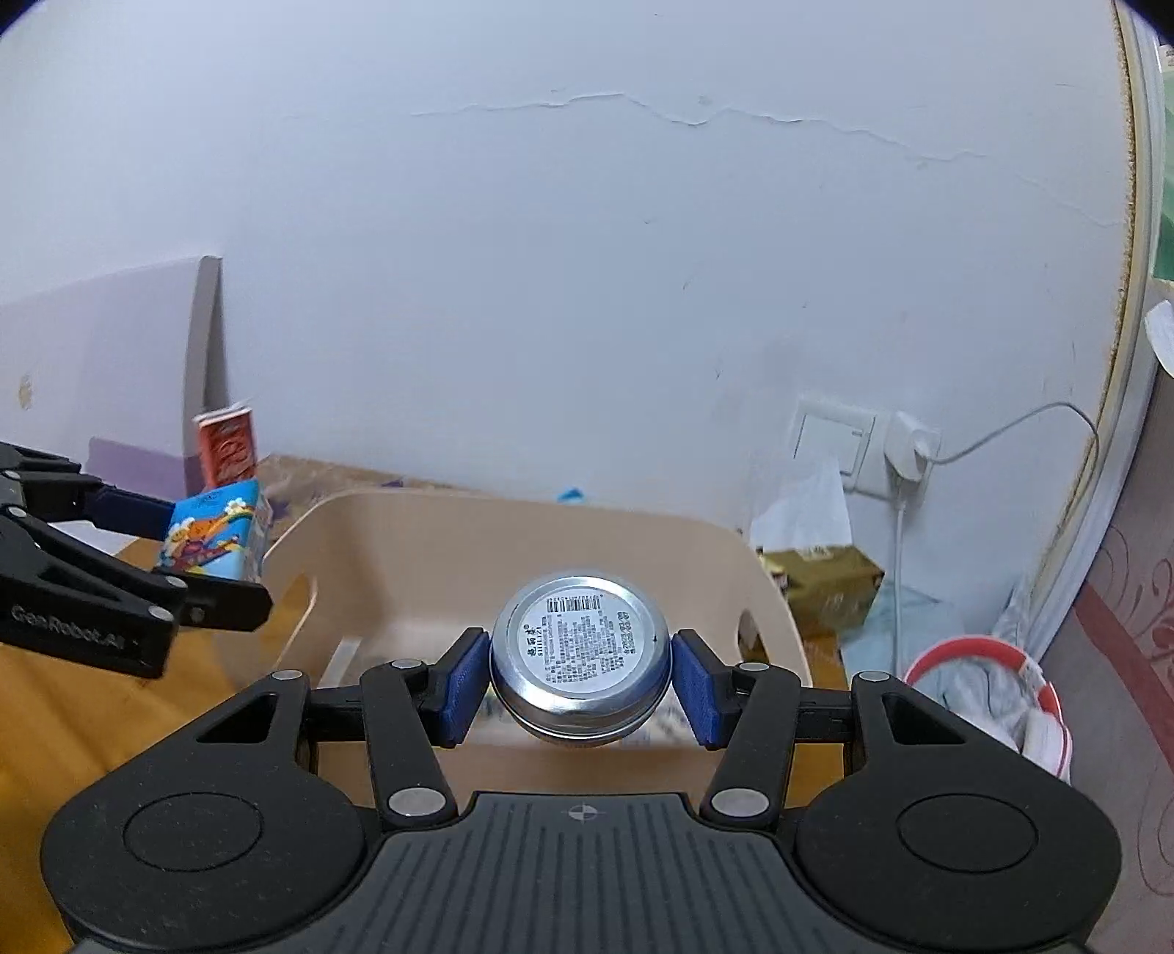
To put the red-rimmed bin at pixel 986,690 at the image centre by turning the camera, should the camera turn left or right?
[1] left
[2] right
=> 2
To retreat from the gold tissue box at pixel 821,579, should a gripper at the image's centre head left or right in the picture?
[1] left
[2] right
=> 1
